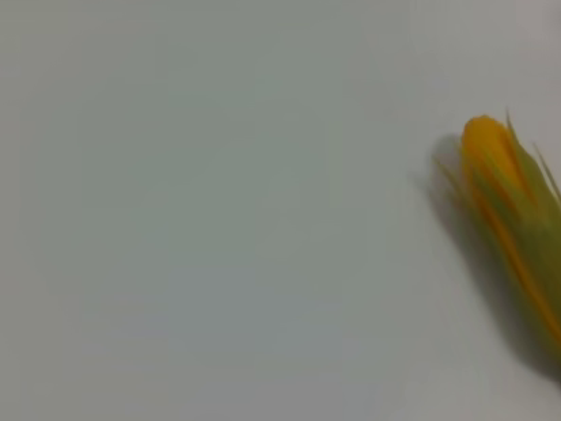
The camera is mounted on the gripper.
[request] How far does point (83, 304) lie from the point of view of this shot? Report lengths in metres. Just the number.
[reply] 0.477
[request] More than 0.3m between the camera and point (238, 162)? True or false?
[reply] true
[request] Tell which is farther away: point (162, 25) or point (112, 219).
[reply] point (162, 25)
[request] Looking at this photo, is point (154, 132) or point (522, 211) farther from where the picture was taken?
[reply] point (154, 132)
[request] How far off is point (165, 213) from whoever took this picture? Report lengths in metres. Just the number.
[reply] 0.526
[request] So how far is point (83, 304) from point (154, 132)? Report lengths in metres. Just the number.
[reply] 0.154
